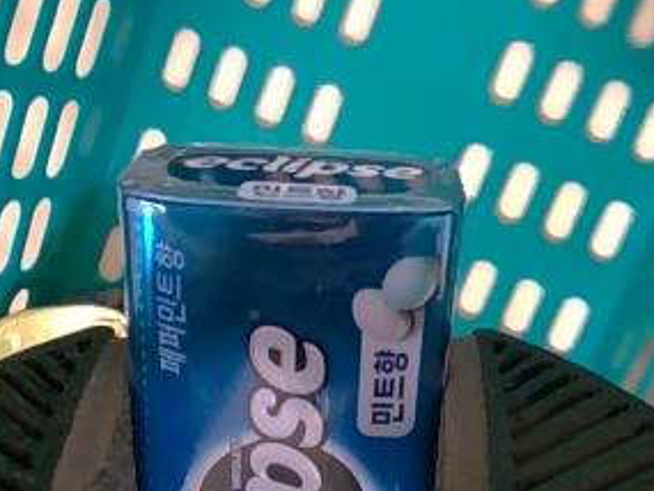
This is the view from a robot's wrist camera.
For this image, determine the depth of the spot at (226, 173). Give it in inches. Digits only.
4.4

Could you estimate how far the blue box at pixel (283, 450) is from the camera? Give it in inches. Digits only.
4.4

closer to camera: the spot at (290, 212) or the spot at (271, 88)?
spot at (290, 212)

